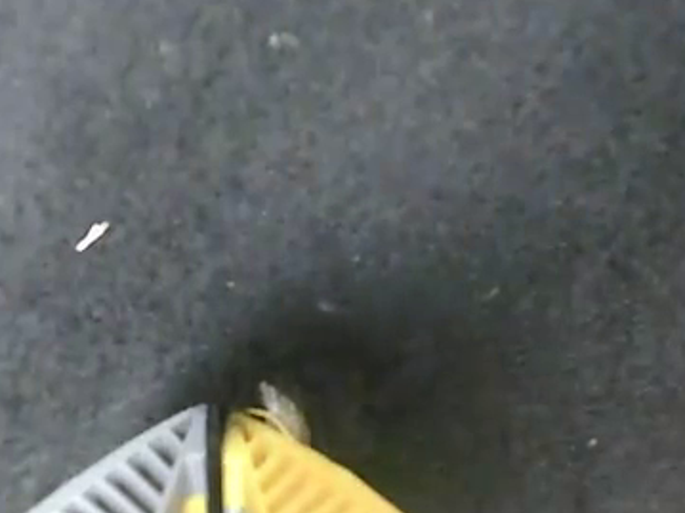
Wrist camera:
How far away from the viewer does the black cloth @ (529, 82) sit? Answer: 10.1 centimeters
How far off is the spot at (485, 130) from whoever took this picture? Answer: 10.2 centimeters
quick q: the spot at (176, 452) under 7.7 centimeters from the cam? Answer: No
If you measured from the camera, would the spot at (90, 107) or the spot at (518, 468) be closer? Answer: The spot at (90, 107)
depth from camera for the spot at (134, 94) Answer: 9.6 centimeters
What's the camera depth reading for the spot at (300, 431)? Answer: 11.5 centimeters
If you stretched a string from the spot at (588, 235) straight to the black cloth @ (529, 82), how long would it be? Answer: 2.1 centimeters
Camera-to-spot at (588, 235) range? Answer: 10.9 centimeters
